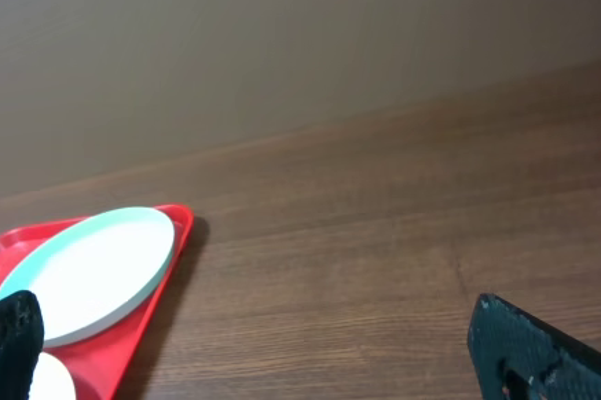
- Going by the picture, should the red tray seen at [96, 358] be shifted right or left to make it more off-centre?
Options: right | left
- left
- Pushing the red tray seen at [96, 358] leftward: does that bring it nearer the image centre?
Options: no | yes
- no
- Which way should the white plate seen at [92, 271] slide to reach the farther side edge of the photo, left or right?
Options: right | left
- right
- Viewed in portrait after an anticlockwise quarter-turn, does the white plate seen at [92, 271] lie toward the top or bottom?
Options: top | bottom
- bottom
